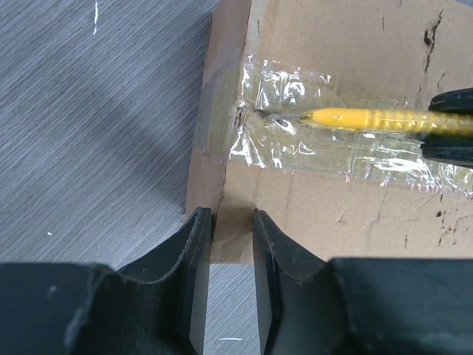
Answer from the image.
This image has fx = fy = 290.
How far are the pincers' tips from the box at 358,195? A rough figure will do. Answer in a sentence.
The box at 358,195 is located 8 centimetres from the end effector's fingertips.
